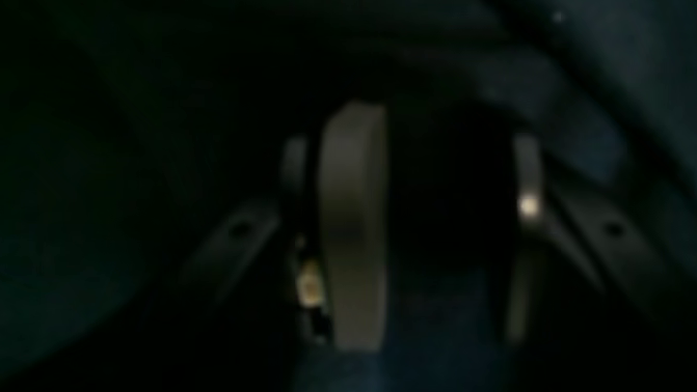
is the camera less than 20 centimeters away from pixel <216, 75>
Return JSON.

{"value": true}

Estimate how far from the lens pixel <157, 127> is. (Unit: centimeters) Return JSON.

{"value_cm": 11.8}

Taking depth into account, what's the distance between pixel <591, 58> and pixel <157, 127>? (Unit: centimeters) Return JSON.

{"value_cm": 8.7}

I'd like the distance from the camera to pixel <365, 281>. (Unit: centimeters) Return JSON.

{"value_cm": 9.3}

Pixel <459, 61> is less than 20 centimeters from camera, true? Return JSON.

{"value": true}

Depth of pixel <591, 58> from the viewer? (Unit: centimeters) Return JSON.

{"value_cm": 10.6}

